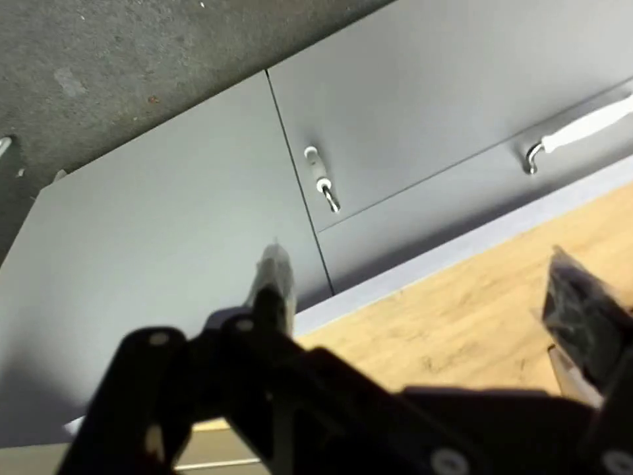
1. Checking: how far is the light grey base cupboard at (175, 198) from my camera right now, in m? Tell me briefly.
The distance from the camera to the light grey base cupboard at (175, 198) is 0.741 metres.
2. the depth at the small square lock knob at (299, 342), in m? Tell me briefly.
I can't spot any small square lock knob.
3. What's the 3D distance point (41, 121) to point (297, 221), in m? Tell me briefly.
Measured in 3D, the distance from point (41, 121) to point (297, 221) is 0.788 metres.
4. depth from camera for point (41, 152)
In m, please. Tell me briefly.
The estimated depth of point (41, 152) from the camera is 1.108 metres.
